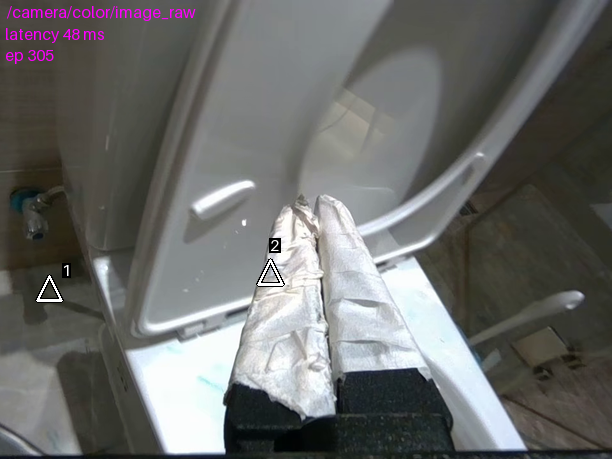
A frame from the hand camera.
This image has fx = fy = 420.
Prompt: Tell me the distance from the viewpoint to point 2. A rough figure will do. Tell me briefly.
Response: Roughly 100 millimeters.

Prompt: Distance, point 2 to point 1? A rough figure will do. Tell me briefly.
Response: My estimate is 852 millimeters.

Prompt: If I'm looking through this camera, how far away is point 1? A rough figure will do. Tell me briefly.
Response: The depth is 778 millimeters.

